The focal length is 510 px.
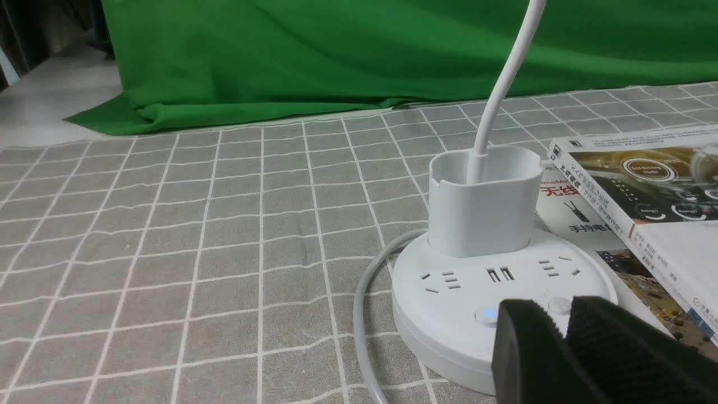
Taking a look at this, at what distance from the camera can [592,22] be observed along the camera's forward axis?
618 millimetres

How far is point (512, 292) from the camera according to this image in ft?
0.994

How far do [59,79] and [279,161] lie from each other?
498mm

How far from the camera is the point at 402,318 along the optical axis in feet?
0.999

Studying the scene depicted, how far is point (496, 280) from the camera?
0.313m

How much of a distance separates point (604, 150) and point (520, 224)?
0.514ft

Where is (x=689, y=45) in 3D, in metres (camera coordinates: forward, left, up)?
(0.639, -0.413, 0.205)

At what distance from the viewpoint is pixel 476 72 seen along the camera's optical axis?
636 millimetres

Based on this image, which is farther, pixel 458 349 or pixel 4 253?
pixel 4 253

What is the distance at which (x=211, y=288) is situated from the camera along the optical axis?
364 mm

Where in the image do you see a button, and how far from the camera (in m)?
[558,305], 0.290 m

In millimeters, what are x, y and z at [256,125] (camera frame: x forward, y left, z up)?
(611, 126, 100)

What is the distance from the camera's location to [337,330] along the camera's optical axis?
1.057ft

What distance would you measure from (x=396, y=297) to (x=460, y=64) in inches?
15.82

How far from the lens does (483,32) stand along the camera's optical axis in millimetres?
618

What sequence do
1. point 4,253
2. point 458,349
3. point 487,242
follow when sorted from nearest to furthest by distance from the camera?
point 458,349 → point 487,242 → point 4,253

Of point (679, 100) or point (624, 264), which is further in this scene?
point (679, 100)

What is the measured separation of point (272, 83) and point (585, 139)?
37.4 centimetres
